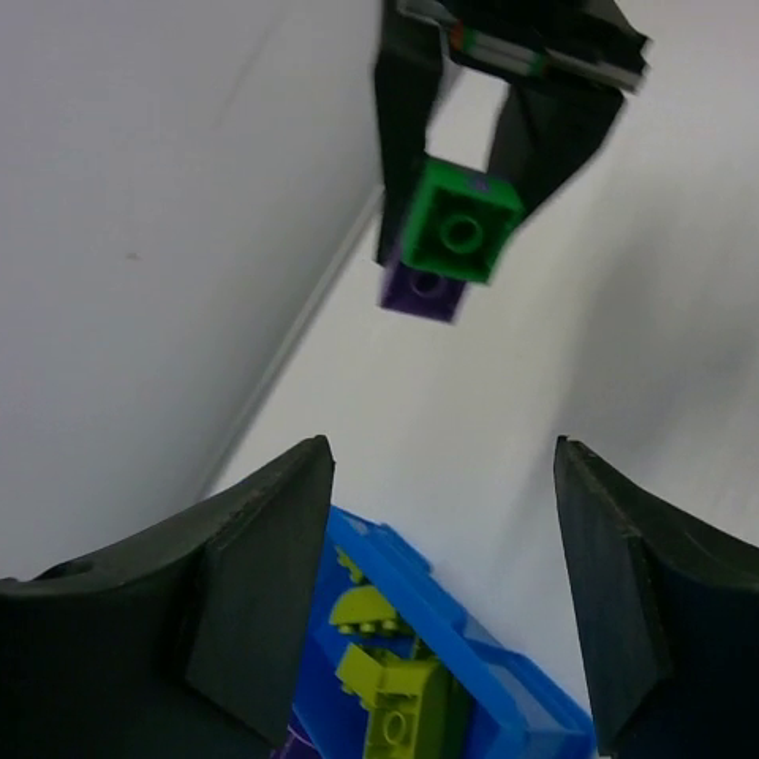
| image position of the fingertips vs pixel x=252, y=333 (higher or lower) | lower |
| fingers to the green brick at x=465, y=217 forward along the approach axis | 88 mm |
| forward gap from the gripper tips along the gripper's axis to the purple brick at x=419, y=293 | 98 mm |
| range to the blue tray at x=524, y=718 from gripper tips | 131 mm |
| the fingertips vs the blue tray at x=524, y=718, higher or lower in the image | higher |
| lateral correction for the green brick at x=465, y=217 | right 6 mm |
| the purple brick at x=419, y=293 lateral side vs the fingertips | left |
